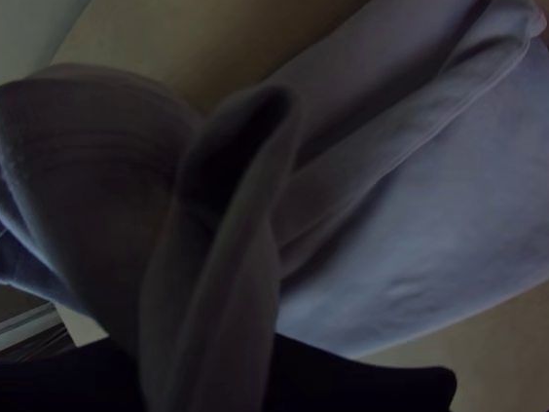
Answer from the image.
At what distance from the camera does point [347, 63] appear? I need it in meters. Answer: around 0.191 meters
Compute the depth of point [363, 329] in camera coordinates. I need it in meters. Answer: around 0.192 meters
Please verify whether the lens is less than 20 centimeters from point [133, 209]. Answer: yes
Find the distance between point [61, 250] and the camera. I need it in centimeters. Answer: around 7.2 centimeters
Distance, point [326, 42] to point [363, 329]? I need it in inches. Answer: around 7.0 inches
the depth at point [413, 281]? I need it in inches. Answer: around 7.4 inches
